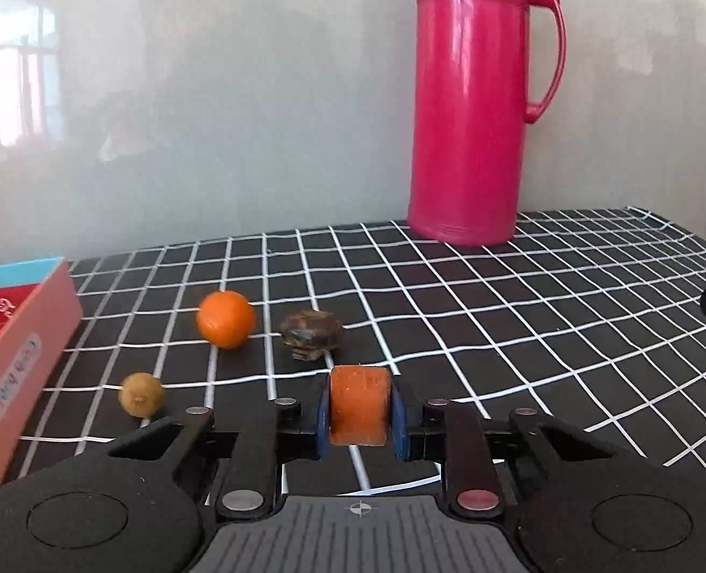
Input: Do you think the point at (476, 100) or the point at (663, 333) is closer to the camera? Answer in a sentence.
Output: The point at (476, 100) and the point at (663, 333) differ in depth, and the closer of them is the point at (663, 333).
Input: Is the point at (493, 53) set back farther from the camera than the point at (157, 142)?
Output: Nope
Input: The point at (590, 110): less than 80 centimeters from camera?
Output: Yep
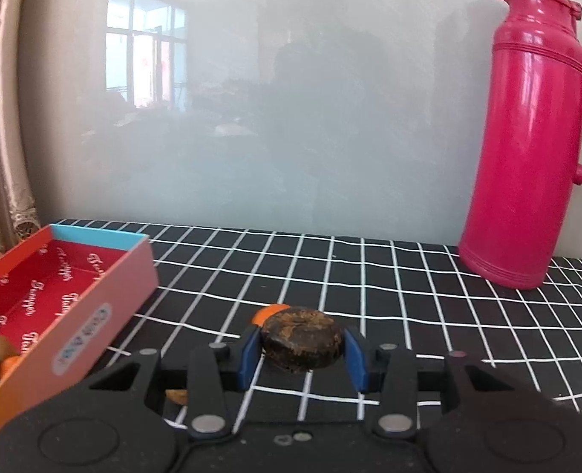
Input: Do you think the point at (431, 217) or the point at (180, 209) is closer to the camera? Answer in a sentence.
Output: The point at (431, 217) and the point at (180, 209) differ in depth, and the closer of them is the point at (431, 217).
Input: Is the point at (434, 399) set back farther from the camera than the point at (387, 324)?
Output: Nope
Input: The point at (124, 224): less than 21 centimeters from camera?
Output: Nope
